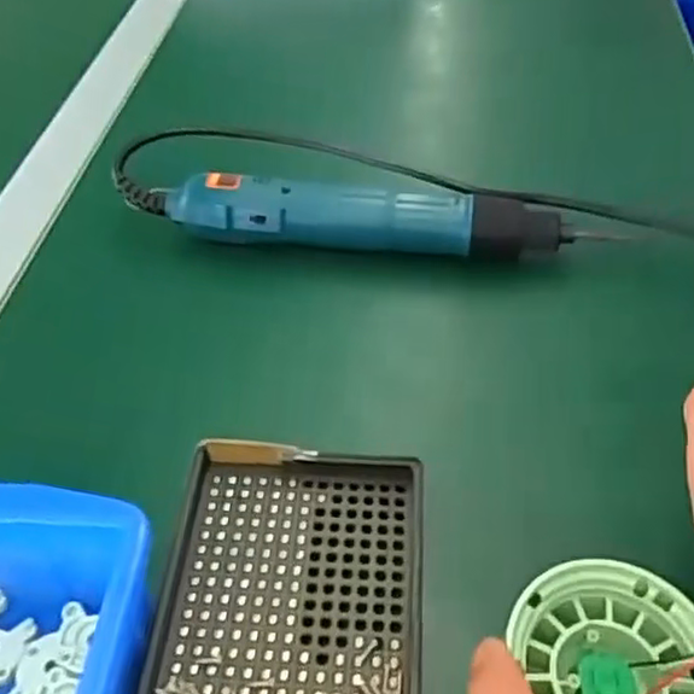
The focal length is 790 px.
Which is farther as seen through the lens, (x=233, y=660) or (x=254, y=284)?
(x=254, y=284)

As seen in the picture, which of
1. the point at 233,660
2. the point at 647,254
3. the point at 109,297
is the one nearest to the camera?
the point at 233,660

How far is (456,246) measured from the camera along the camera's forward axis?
0.410 metres

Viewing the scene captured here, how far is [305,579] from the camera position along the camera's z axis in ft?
0.960

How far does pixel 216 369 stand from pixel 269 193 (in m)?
0.102

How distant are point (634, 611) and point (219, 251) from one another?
0.891 ft

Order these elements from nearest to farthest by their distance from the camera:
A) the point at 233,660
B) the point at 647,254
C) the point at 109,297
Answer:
1. the point at 233,660
2. the point at 647,254
3. the point at 109,297

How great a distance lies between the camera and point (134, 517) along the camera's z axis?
257 millimetres

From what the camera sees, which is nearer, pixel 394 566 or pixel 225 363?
pixel 394 566

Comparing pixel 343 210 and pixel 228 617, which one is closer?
pixel 228 617

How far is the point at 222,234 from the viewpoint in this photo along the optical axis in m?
0.418

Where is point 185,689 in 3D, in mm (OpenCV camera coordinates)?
(-53, 111, 266)

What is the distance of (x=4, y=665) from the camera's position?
279 mm

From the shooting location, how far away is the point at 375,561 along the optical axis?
0.297 meters

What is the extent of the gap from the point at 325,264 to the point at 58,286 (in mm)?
153

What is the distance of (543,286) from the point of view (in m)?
0.410

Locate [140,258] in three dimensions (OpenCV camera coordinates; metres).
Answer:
(-0.117, -0.050, 0.449)

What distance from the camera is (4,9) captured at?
85.3 centimetres

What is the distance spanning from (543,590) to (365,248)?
0.706 feet

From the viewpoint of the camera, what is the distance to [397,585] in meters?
0.290

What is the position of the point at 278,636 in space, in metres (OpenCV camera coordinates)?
(-0.024, 0.099, 0.278)

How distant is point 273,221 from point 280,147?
5.8 centimetres

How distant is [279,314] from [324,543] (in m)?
0.157
